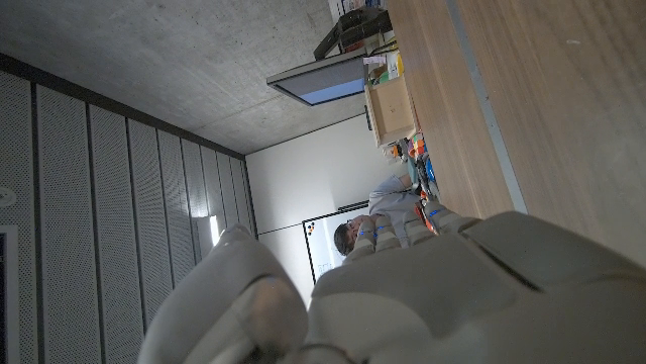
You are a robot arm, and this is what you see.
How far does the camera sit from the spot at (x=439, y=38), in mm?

295 millimetres.

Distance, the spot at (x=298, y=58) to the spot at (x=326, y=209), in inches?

53.0 inches.

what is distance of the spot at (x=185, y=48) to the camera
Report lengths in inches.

45.9 inches.

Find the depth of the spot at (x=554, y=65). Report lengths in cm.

14.2 centimetres.

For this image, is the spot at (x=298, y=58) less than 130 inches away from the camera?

Yes.

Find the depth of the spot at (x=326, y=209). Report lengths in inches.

92.6 inches.

